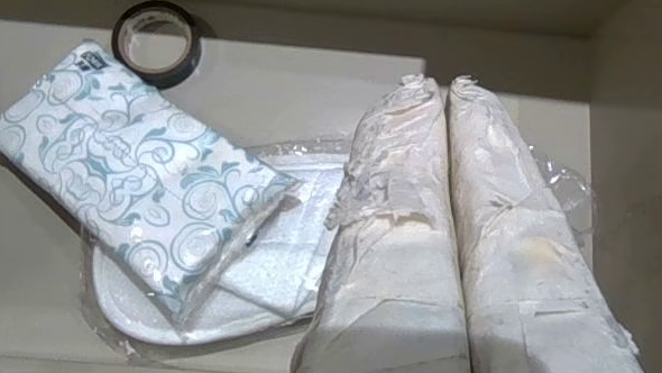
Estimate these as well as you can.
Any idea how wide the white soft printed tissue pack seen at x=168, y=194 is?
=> roughly 9.3 centimetres
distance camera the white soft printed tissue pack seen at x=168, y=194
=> roughly 43.5 centimetres
